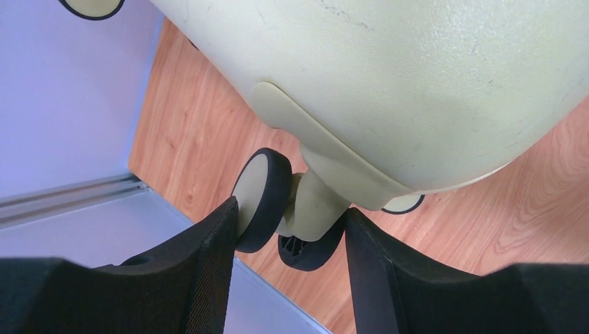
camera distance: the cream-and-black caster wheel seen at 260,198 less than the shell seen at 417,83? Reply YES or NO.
NO.

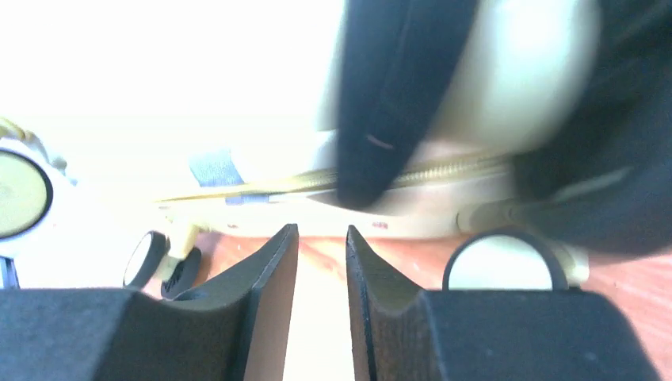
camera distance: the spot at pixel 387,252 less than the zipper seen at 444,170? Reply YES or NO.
NO.

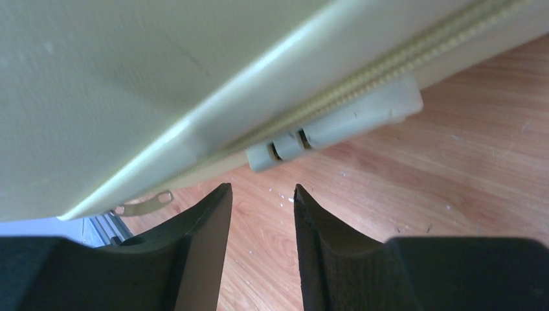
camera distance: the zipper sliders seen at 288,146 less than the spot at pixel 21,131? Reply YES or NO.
NO.

